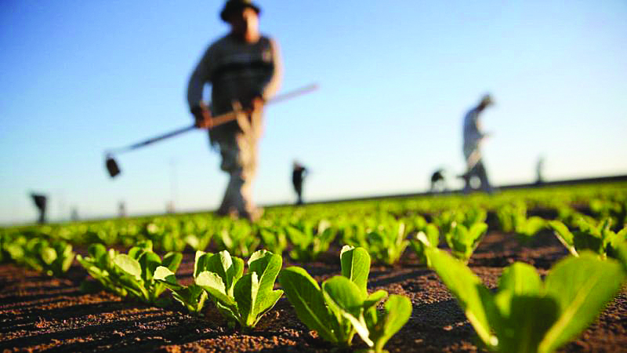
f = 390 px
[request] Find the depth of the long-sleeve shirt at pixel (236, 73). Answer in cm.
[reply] 340.5cm
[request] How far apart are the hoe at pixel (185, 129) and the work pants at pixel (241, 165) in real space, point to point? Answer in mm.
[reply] 559mm
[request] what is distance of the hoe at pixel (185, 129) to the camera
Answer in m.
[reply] 3.007m
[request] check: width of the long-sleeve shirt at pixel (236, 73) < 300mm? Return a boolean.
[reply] false
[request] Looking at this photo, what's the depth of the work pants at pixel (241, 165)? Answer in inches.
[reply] 131.4in
